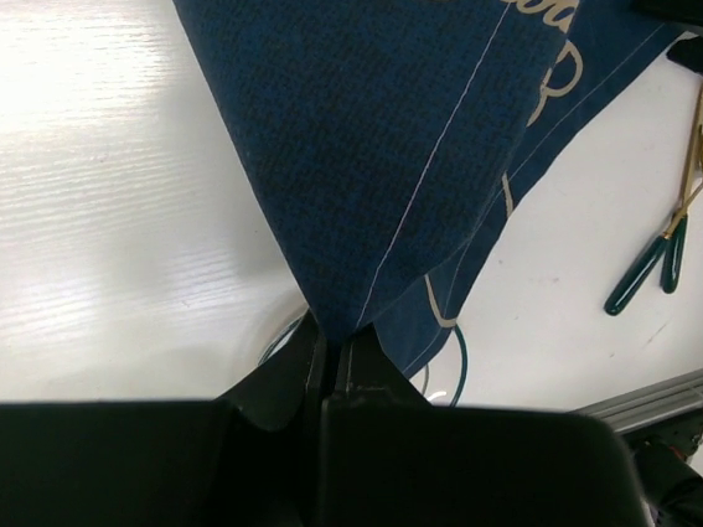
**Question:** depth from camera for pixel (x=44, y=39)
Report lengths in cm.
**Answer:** 24

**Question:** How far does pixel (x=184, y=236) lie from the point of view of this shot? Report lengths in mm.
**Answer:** 305

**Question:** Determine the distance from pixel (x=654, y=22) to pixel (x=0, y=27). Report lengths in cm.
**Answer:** 40

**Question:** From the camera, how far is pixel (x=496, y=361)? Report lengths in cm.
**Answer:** 44

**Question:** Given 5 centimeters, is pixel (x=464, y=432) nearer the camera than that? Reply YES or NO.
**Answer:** YES.

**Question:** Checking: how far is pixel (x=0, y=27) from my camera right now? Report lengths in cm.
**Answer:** 24

